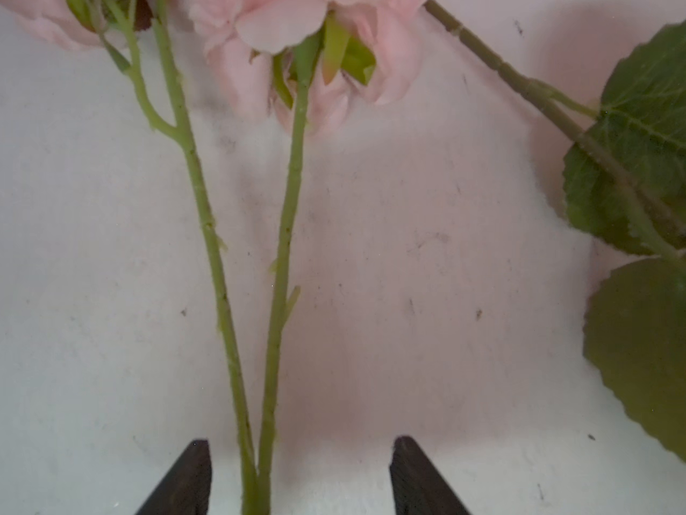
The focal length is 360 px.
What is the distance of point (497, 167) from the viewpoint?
0.150 metres

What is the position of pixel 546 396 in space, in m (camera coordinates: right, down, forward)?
(0.073, 0.047, 0.140)

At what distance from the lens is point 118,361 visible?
0.122 meters

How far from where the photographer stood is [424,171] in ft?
0.478

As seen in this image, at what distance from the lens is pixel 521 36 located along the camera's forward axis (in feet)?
0.523

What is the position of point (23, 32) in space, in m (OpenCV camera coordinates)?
(-0.131, -0.086, 0.133)

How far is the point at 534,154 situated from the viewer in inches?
5.99

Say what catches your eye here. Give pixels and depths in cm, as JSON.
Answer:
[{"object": "pink rose stem", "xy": [258, 461], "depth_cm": 12.3}]

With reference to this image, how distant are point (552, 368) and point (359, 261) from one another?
79 millimetres

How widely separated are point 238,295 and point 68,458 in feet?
0.256

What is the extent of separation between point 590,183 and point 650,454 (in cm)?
9.3

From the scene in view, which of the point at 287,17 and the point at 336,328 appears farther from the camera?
the point at 336,328

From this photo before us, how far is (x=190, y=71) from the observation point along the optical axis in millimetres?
139

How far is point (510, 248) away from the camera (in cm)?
14.6

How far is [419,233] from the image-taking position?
5.58 inches

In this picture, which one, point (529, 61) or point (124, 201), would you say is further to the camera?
point (529, 61)

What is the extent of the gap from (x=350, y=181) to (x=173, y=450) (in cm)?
11.1
